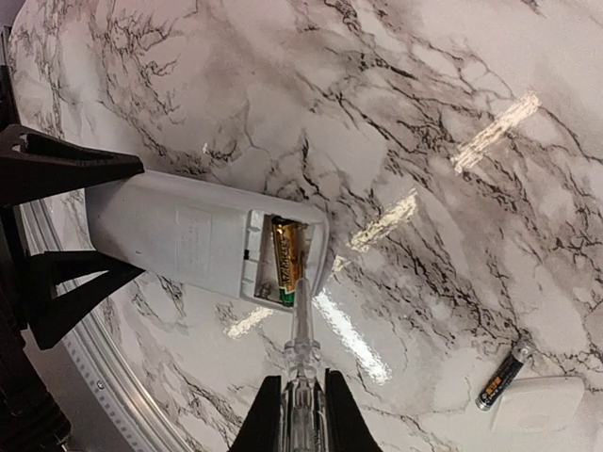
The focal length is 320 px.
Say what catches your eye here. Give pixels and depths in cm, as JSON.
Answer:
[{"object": "remote control", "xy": [179, 235], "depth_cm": 14.6}, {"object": "battery", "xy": [285, 262], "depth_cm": 14.3}, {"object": "marble table", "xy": [424, 94], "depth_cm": 12.8}, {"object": "small white cover", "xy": [539, 403], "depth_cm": 11.8}]

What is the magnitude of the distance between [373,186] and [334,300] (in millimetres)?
60

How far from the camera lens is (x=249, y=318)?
0.604 feet

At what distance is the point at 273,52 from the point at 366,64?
0.050 meters

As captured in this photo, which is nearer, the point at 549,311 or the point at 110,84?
the point at 549,311

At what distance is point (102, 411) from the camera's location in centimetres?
30.2

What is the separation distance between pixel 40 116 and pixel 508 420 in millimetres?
483

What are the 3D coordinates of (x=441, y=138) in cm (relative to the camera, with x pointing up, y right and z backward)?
(3.7, 6.4, -12.8)

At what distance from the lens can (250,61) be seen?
0.525ft

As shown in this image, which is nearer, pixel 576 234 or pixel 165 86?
pixel 576 234

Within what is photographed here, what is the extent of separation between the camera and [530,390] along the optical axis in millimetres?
121

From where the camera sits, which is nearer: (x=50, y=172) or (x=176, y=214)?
(x=50, y=172)

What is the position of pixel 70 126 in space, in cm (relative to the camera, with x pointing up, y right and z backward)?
(9.0, -20.8, -24.3)

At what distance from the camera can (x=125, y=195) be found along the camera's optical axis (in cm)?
14.4

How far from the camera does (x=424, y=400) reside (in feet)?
0.482

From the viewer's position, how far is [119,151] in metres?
0.213

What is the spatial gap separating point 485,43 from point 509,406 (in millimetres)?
179

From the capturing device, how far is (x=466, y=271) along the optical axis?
0.431 ft
